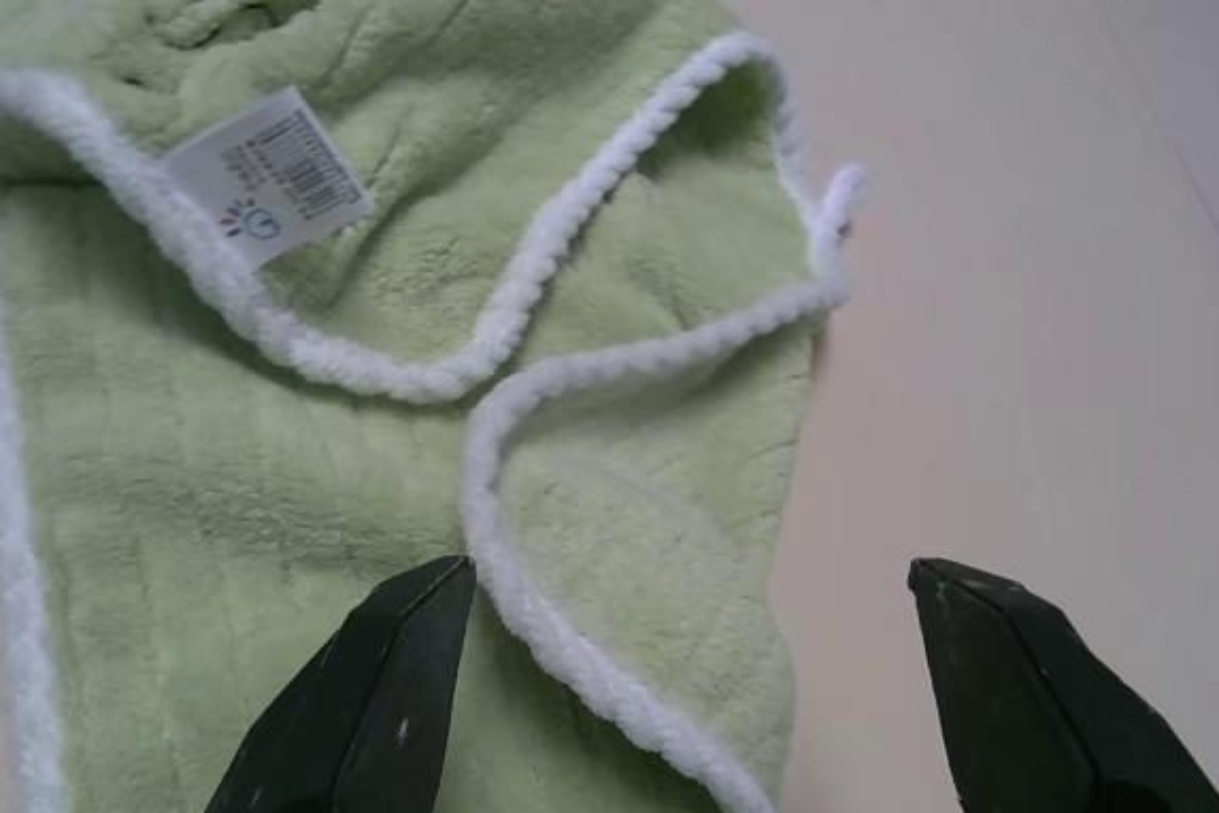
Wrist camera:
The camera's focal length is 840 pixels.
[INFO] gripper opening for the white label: 0.023 m
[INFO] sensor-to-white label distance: 0.142 m
